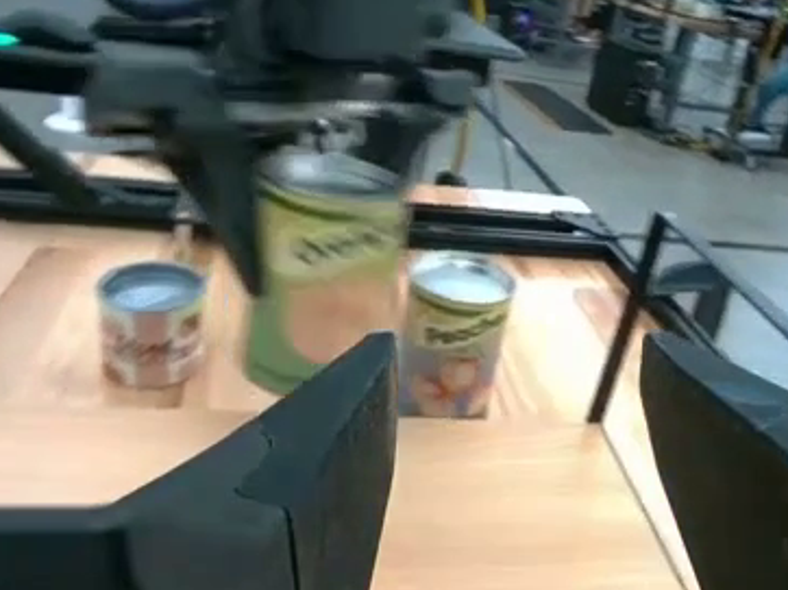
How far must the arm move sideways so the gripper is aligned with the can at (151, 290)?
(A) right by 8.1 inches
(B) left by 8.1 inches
B
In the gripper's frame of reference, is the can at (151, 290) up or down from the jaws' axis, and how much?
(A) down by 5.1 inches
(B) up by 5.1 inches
A
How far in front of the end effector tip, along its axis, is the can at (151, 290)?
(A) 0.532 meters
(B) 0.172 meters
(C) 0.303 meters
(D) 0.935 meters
C
